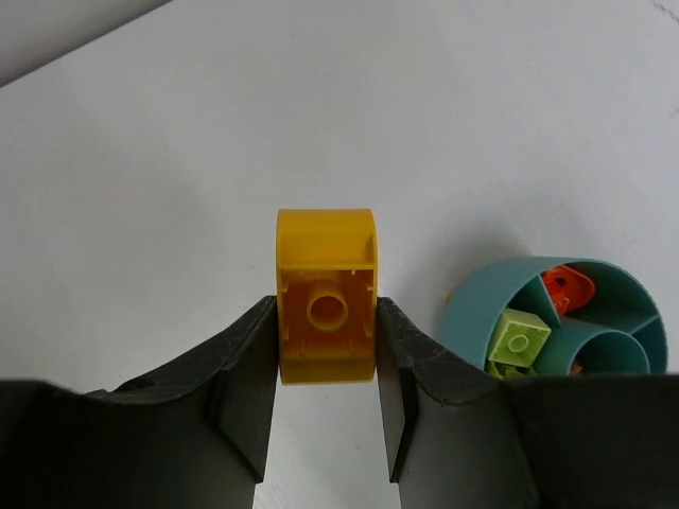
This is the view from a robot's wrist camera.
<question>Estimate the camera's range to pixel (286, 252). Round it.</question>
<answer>The depth is 13 cm.</answer>
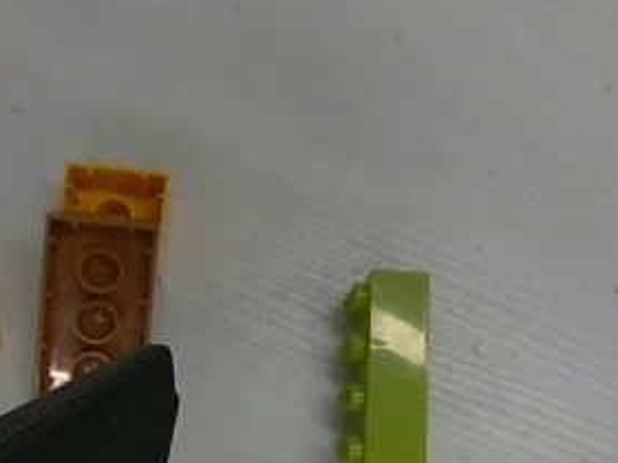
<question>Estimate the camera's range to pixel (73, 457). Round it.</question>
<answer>The depth is 12 cm.</answer>
